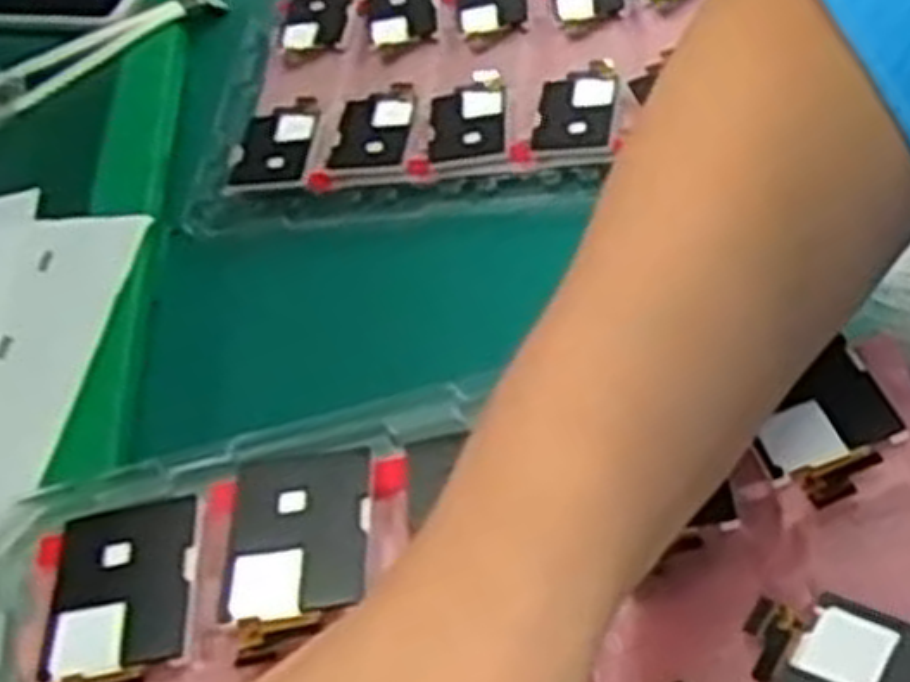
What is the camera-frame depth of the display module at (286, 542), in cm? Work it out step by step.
Opposite edges: (290, 455), (283, 657)
Actual size across the line of sight ≈ 4.9 cm
Size in pixels = √((290 - 283)² + (657 - 455)²) = 202 px
Focal length ≈ 1310 px
Distance from the camera = focal length × actual size / size in pixels = 1310 × 4.9 / 202 = 31.8 cm
